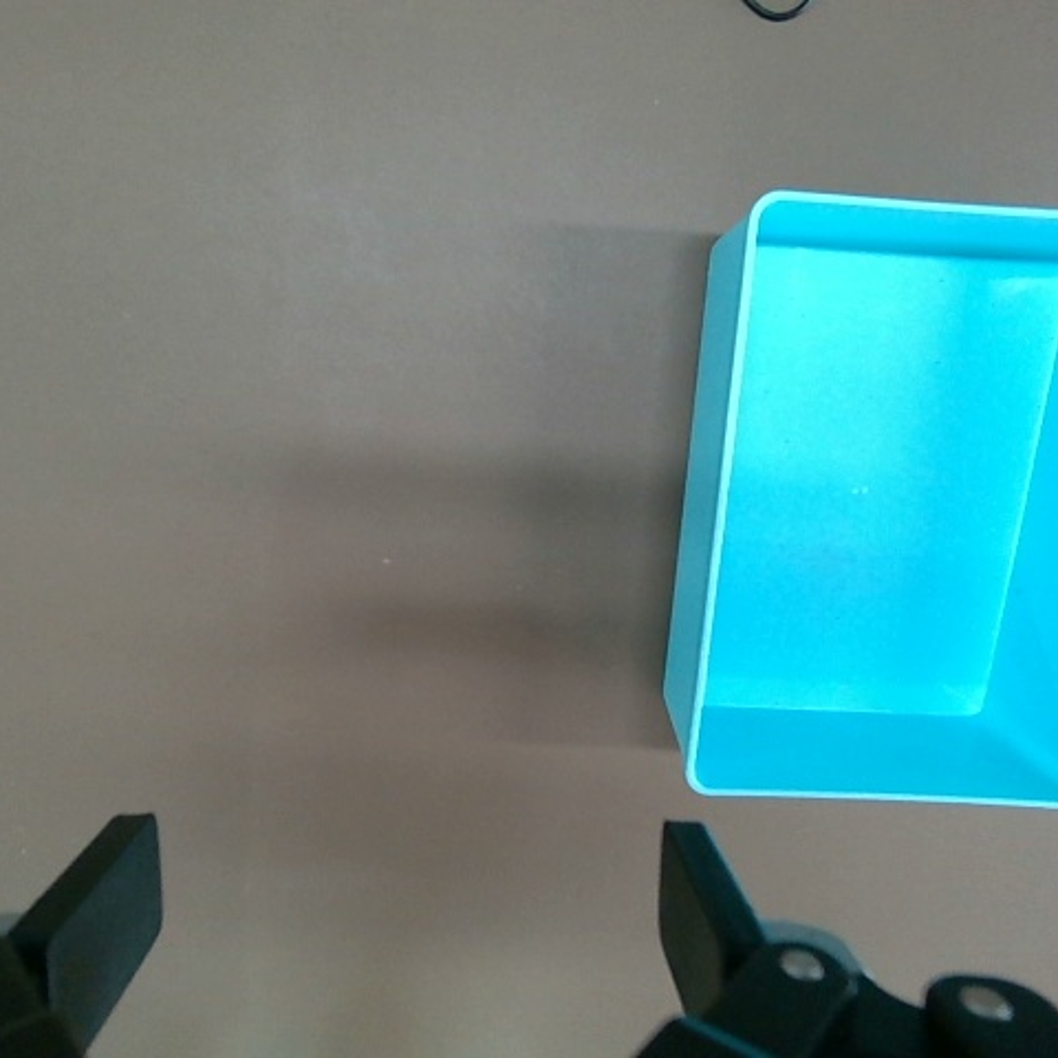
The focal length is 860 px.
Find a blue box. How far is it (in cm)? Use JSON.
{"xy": [933, 439], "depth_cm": 53.5}
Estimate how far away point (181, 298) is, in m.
0.513
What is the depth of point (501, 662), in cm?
56.4
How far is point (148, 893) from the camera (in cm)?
14.4
